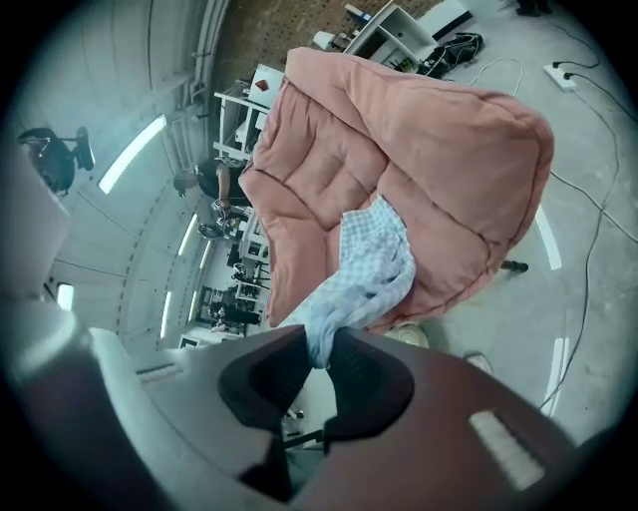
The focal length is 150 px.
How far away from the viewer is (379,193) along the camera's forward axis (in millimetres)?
425

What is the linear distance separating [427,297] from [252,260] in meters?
3.09

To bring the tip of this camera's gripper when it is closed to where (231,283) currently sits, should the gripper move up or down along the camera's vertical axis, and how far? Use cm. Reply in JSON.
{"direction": "down", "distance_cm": 126.1}

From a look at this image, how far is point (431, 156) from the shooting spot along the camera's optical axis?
132 millimetres

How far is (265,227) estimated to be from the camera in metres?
0.60

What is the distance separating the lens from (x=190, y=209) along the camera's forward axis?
356.9cm

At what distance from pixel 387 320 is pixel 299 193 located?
0.56 m

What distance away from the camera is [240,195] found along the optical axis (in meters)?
1.45

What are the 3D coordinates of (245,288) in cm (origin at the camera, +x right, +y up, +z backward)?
(-267.9, -136.7, -479.4)

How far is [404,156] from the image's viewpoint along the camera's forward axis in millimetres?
190

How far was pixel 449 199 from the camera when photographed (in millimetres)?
145

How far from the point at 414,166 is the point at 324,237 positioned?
43.1 centimetres

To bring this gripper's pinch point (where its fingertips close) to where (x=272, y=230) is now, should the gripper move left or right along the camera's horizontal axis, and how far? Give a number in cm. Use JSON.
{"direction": "left", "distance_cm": 19.6}

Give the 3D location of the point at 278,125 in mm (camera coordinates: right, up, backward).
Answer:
(-167, 472, -461)

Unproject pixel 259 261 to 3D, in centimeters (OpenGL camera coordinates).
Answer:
(-139.6, -27.3, -316.6)

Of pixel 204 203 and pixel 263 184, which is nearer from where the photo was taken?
pixel 263 184

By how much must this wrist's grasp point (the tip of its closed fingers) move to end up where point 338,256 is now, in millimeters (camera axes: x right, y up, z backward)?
(59, 29, -386)

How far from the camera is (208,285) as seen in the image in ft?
16.01

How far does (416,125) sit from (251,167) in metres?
0.73

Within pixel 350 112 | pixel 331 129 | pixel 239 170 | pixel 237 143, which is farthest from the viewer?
pixel 237 143

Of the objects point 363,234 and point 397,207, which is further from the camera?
point 363,234

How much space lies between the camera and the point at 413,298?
0.825 feet

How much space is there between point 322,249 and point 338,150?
1.158ft

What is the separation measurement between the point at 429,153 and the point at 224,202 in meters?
1.68

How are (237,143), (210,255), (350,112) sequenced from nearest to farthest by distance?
1. (350,112)
2. (237,143)
3. (210,255)

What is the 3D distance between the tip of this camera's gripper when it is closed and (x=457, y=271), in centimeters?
22.0

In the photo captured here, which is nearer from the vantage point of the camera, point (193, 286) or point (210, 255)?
point (193, 286)
